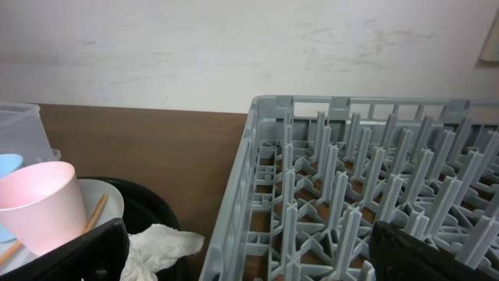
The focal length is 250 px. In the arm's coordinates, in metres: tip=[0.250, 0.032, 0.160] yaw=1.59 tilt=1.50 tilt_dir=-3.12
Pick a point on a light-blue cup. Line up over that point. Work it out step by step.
Light-blue cup: at (12, 161)
Spot straight below the gripper: below the picture
Gap right in the picture: about -0.288 m
Gap up in the picture: about 0.185 m
Picture right, in the arm's axes = (cos(yaw), sin(yaw)) = (cos(1.59), sin(1.59)) = (-0.019, 1.000)
Picture up, in the arm's axes = (-sin(yaw), cos(yaw)) = (-1.000, -0.019)
Move = gap right * picture right + gap up * picture up = -0.288 * (-0.019, 1.000) + 0.185 * (-1.000, -0.019) = (-0.180, -0.292) m
Target = tip + move = (0.250, 0.032) + (-0.180, -0.292) = (0.070, -0.260) m
Distance to move = sqrt((-0.180)^2 + (-0.292)^2) = 0.343 m
Already lined up (within 0.02 m)? 0.343 >= 0.02, so no
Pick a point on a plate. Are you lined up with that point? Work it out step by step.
Plate: at (94, 187)
Spot straight below the gripper: below the picture
Gap right in the picture: about -0.224 m
Gap up in the picture: about 0.214 m
Picture right, in the arm's axes = (cos(yaw), sin(yaw)) = (cos(1.59), sin(1.59)) = (-0.019, 1.000)
Picture up, in the arm's axes = (-sin(yaw), cos(yaw)) = (-1.000, -0.019)
Move = gap right * picture right + gap up * picture up = -0.224 * (-0.019, 1.000) + 0.214 * (-1.000, -0.019) = (-0.210, -0.228) m
Target = tip + move = (0.250, 0.032) + (-0.210, -0.228) = (0.040, -0.196) m
Distance to move = sqrt((-0.210)^2 + (-0.228)^2) = 0.310 m
Lined up (within 0.02 m)? 0.310 >= 0.02, so no
